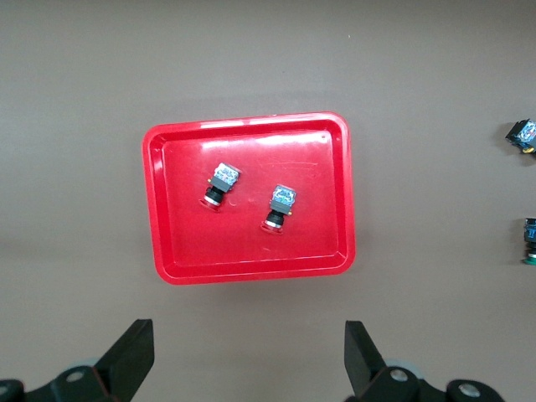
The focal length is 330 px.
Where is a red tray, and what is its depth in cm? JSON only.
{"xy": [296, 151], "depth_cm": 54.1}
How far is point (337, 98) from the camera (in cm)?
53.0
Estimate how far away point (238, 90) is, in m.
0.531
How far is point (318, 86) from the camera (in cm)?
52.8
